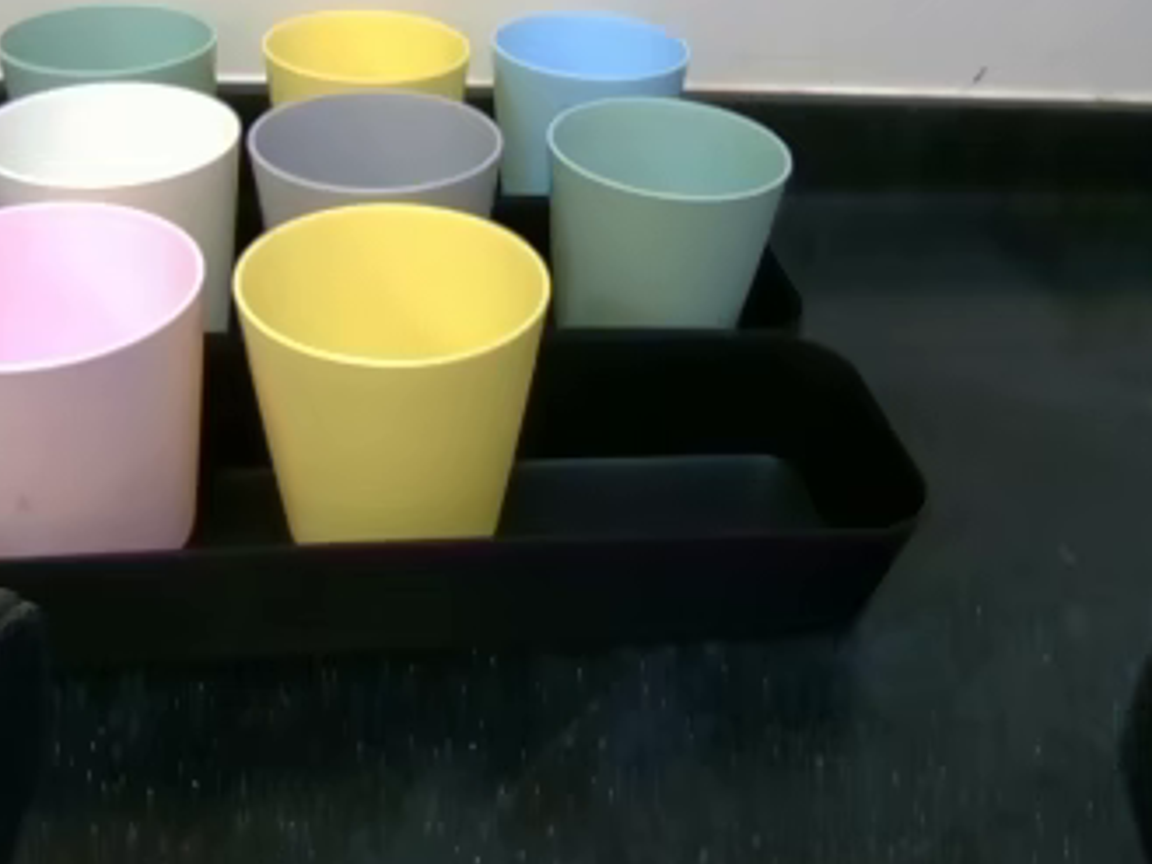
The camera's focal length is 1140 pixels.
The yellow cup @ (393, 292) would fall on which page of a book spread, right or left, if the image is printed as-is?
Left
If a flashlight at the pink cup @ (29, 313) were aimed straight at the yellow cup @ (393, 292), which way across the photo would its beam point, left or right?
Right
